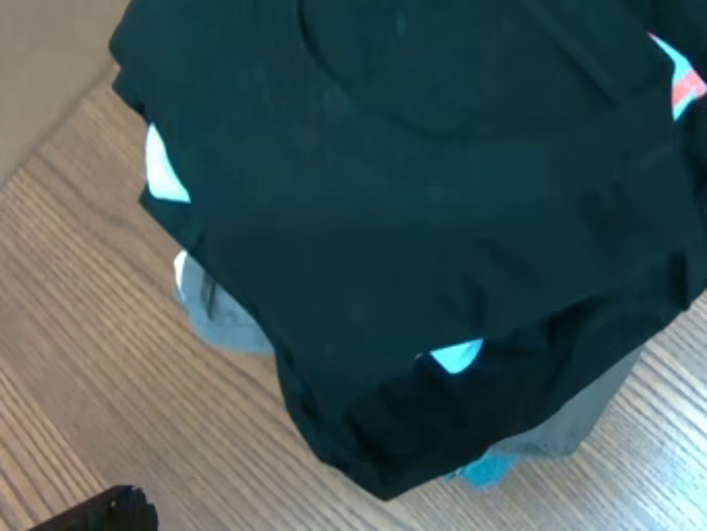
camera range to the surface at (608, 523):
34 cm
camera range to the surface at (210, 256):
28 cm
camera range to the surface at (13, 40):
44 cm
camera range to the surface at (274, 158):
27 cm
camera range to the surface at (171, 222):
36 cm
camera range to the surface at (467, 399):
29 cm
